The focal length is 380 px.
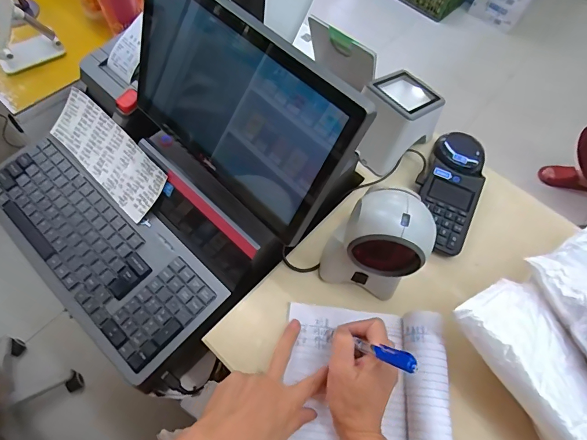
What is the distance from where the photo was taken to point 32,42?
64.0 cm

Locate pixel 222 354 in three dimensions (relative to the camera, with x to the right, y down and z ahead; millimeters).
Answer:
(-83, 155, 433)

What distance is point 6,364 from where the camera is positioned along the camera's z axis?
1089 millimetres

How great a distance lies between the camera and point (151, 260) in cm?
49.5

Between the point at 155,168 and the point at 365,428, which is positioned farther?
the point at 155,168

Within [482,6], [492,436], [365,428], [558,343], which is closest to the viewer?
[365,428]

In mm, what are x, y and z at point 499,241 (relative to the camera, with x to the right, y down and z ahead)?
(285, 31, 568)

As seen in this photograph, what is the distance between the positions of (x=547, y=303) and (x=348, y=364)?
8.81 inches

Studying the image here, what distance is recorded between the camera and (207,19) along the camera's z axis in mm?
1392

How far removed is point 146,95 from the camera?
18.90 inches

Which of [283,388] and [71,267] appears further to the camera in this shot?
[71,267]

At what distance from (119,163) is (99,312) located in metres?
0.210

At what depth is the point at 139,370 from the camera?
442 mm

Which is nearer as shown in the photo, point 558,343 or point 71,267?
point 558,343

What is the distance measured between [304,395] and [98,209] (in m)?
0.368

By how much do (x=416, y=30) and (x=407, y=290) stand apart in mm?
1850

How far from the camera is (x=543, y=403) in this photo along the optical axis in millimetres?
386

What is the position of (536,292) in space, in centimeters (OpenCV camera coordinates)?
(25.7, 7.8, 43.7)

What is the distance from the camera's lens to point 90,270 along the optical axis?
483 mm

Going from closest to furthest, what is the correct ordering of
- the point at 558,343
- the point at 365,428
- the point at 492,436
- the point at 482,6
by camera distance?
the point at 365,428
the point at 558,343
the point at 492,436
the point at 482,6

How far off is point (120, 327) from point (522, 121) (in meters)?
1.902

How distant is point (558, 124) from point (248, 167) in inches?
52.70

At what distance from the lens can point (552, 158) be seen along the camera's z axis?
5.814 ft
